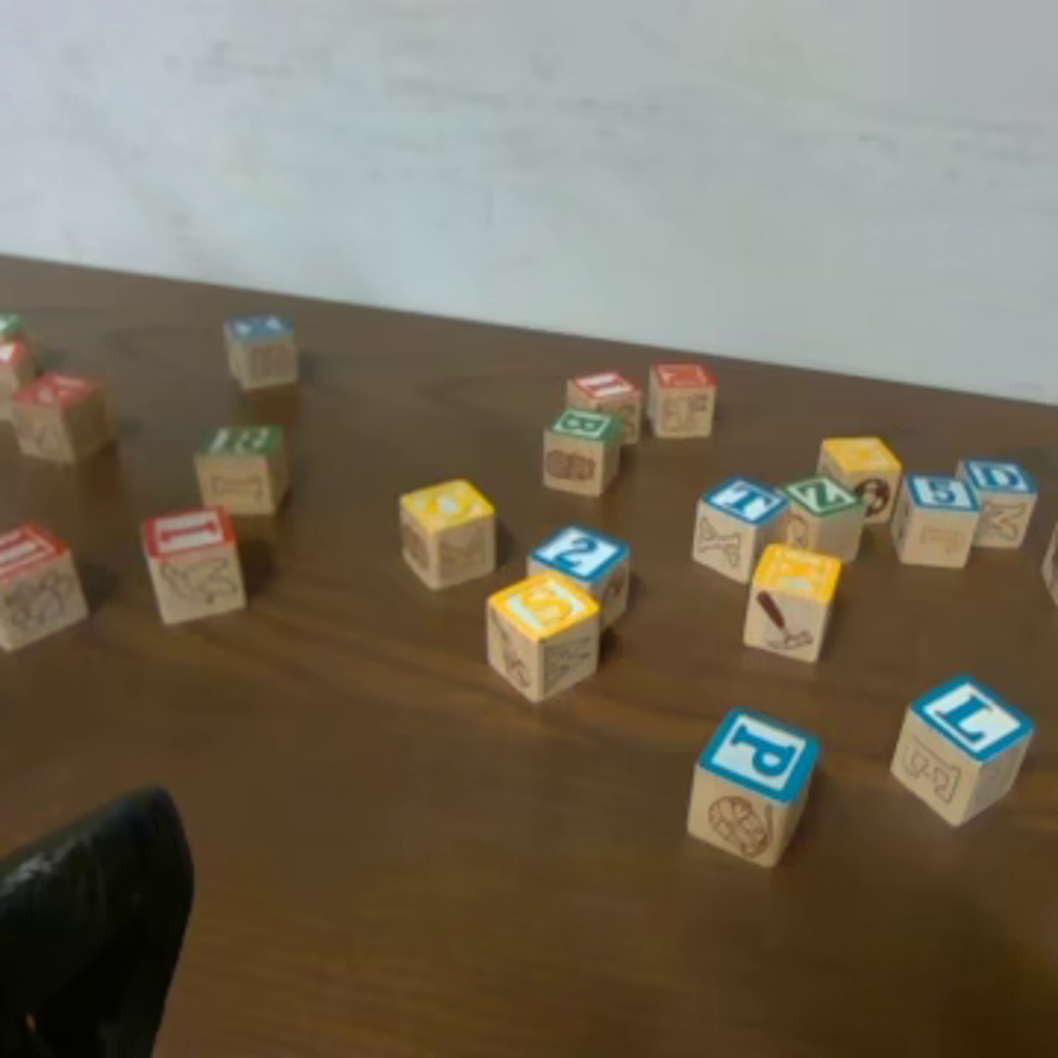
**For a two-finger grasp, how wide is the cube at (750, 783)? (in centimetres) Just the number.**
3.3

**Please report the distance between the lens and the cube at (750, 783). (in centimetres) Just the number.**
27.9

